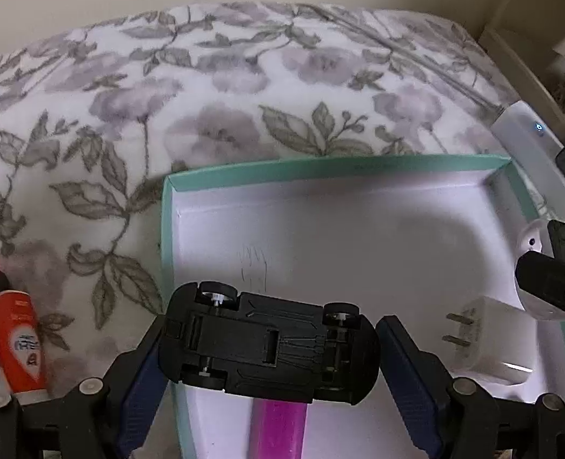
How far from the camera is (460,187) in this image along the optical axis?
212 mm

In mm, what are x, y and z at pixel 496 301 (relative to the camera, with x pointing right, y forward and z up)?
(113, 147, -38)

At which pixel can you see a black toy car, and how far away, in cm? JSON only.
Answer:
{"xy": [267, 352], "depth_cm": 10.1}

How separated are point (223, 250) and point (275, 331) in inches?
3.02

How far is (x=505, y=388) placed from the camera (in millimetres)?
151

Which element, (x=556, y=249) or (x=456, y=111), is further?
(x=456, y=111)

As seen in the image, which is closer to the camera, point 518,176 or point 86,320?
point 86,320

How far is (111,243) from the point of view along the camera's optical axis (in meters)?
0.169

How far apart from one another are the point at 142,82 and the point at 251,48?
9.8 centimetres

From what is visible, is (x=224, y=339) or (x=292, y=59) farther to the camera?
(x=292, y=59)

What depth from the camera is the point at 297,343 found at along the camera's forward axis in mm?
104

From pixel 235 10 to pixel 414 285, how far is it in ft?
1.009

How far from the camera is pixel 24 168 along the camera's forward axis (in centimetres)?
18.2

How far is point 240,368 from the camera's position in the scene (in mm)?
97

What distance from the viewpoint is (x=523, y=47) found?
40.2 cm

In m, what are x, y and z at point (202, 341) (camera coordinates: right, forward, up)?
(-0.025, 0.098, -0.035)

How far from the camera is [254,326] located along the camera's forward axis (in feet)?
0.340

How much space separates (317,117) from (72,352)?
0.215 m
